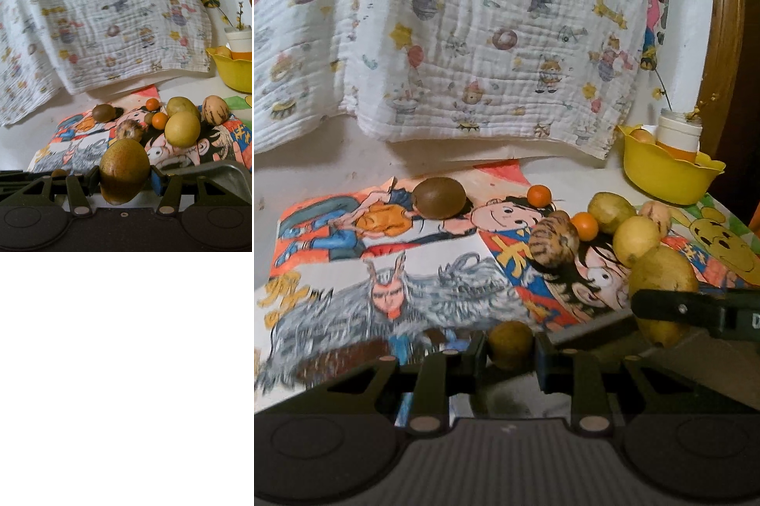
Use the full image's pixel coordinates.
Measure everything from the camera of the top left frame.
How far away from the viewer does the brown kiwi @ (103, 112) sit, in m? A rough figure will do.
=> The camera is 0.38 m from the brown kiwi @ (103, 112).
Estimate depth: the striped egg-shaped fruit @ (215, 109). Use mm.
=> I'd say 210 mm.
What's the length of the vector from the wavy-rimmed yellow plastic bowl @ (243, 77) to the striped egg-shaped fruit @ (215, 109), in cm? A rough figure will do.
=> Around 14 cm, point to point.
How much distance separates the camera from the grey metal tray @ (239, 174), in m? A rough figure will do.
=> Roughly 0.13 m.
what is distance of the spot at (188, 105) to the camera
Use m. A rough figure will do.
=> 0.24 m from the camera.
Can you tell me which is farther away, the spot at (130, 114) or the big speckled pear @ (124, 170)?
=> The spot at (130, 114) is more distant.
